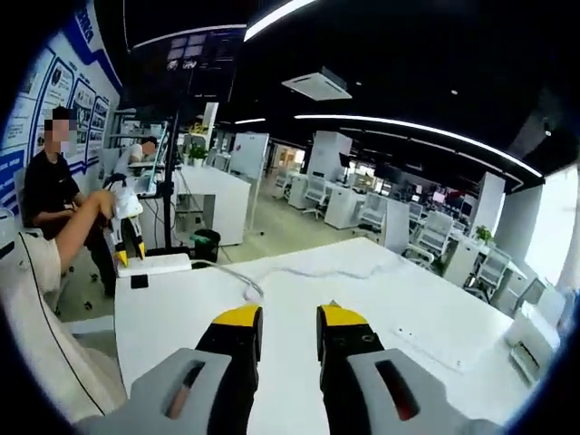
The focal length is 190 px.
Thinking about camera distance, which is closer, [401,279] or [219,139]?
[401,279]

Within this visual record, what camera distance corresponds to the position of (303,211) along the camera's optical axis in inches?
170.29

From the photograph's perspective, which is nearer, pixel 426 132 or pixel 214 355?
pixel 214 355

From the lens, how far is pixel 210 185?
5.957 ft

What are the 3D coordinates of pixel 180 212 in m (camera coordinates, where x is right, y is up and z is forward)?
(-1.629, 0.114, 2.535)

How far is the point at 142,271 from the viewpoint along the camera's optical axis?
378 mm

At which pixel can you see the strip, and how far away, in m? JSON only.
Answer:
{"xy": [156, 265], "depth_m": 0.418}

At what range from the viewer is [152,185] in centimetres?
66.1

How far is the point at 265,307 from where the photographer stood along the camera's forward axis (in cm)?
41.4

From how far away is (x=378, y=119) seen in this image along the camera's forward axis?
11.179 feet

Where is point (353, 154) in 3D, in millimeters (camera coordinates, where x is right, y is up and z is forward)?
(1943, 1982, 5303)

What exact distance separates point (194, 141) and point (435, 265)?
468.1 centimetres

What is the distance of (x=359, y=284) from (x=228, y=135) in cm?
526.5

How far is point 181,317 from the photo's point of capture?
1.018 ft

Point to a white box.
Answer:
(530,331)

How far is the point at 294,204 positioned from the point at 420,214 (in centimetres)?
335.9

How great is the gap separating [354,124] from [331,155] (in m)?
1.154

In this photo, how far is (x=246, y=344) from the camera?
66mm
